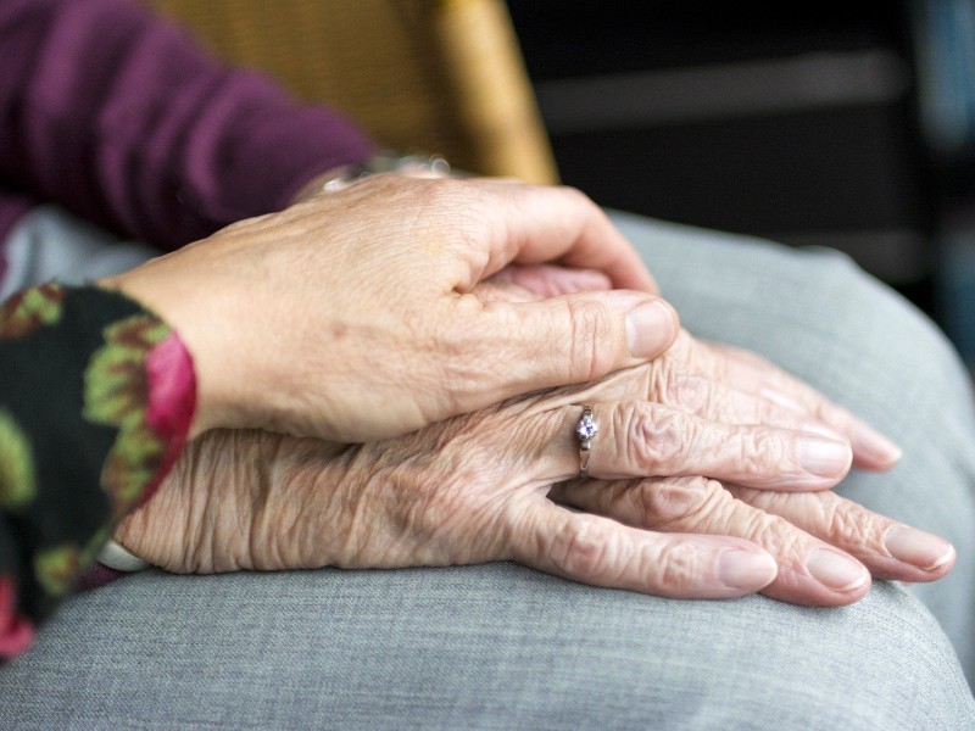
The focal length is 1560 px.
[request] Estimate the distance between the camera and the silver ring. In cm, please. No need to be exact. Reply in plain English.
[reply] 35 cm, roughly.
